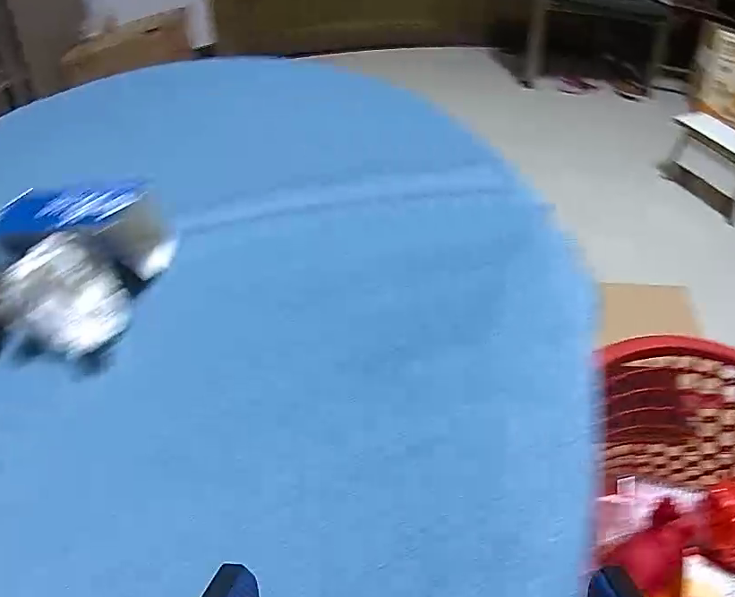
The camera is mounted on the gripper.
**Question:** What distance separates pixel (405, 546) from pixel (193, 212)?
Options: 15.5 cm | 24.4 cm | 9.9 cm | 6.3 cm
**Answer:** 24.4 cm

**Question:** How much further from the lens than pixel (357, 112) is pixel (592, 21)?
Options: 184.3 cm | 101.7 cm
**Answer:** 184.3 cm

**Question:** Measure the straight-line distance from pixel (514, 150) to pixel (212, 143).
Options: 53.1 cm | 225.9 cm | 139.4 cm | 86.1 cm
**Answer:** 139.4 cm

